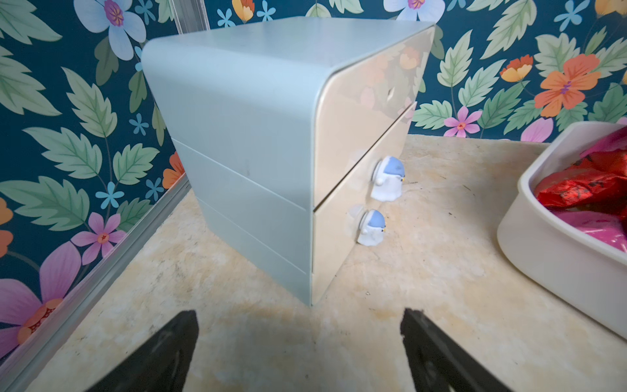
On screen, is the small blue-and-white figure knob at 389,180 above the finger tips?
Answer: Yes.
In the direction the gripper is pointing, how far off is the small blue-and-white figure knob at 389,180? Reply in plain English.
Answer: The approach-axis offset between the TCP and the small blue-and-white figure knob at 389,180 is 88 mm.
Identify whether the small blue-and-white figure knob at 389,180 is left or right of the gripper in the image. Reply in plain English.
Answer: Relative to the end effector, the small blue-and-white figure knob at 389,180 falls on the right.
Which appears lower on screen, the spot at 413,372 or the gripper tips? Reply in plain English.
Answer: The spot at 413,372 is lower in the shot.
